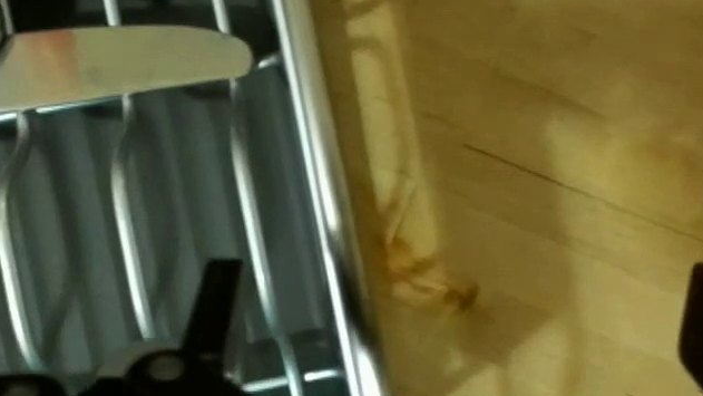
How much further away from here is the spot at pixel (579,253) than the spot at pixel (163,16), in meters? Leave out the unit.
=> 0.045
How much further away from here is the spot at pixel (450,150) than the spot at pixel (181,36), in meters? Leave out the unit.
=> 0.055
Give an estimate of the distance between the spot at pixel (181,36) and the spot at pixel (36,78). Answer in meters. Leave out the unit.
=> 0.042
